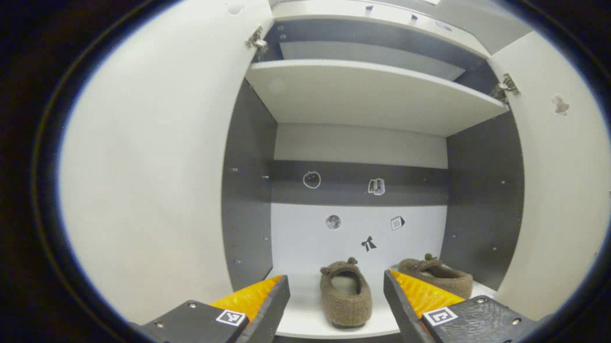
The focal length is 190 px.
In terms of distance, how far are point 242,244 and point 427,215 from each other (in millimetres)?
491

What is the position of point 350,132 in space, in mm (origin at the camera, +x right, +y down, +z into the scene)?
(122, -127, 500)

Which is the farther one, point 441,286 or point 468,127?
point 468,127

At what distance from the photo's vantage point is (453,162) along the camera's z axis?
0.430 metres

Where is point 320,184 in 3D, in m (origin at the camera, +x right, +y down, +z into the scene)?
(0.039, 0.039, 0.483)

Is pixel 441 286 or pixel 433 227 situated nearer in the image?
pixel 441 286

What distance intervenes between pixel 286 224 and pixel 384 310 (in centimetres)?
33.6

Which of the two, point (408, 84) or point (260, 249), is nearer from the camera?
point (408, 84)

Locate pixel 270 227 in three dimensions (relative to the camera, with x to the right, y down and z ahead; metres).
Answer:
(-0.096, 0.166, 0.470)

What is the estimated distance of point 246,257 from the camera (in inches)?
11.40

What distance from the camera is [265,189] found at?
42.5 centimetres

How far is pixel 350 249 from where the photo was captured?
17.65 inches

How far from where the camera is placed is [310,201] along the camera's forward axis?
1.568ft

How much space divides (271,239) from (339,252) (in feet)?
0.619

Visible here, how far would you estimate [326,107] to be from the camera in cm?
39.5

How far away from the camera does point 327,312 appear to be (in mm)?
212

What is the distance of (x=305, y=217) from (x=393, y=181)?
266 mm

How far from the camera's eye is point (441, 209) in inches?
17.28

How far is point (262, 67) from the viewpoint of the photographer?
0.830ft

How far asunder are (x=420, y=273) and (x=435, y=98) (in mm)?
405

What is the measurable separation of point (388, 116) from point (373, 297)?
0.481 metres
